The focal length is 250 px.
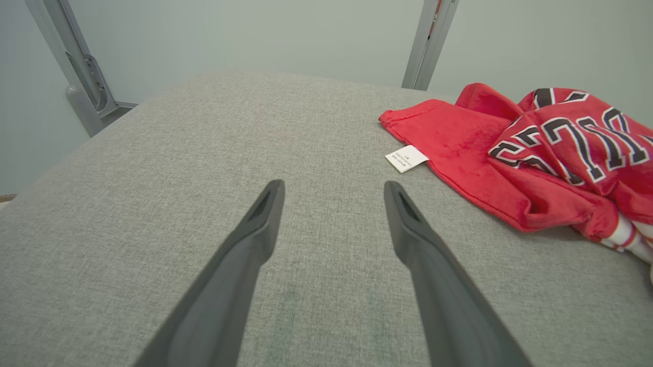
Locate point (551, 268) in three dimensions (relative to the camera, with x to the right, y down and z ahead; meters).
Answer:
(0.156, 0.065, 0.166)

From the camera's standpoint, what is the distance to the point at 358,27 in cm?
61.8

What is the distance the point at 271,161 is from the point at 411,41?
57.8cm

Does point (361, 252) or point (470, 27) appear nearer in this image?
point (361, 252)

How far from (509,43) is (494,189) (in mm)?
595

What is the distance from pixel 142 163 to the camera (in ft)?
0.717

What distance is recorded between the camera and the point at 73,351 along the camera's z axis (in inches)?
4.73

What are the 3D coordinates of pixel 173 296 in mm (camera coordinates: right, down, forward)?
(-89, 70, 142)

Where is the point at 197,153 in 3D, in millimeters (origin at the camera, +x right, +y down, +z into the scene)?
(-120, -21, 231)

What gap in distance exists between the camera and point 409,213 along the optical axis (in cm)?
8.7

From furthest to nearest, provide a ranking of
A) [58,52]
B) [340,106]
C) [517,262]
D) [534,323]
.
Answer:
[58,52], [340,106], [517,262], [534,323]

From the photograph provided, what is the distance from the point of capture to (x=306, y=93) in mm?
340

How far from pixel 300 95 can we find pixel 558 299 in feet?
1.043

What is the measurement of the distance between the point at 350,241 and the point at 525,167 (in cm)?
16.7

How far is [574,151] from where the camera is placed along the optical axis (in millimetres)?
193

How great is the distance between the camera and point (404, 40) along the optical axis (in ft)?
2.043

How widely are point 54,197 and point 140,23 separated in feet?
2.375

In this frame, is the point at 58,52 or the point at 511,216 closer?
the point at 511,216

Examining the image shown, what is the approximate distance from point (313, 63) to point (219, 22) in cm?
27.0

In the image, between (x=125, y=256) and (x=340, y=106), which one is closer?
(x=125, y=256)

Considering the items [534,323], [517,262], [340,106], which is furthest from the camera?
[340,106]

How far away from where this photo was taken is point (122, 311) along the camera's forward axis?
13.5cm

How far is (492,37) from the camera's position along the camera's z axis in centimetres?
58.8
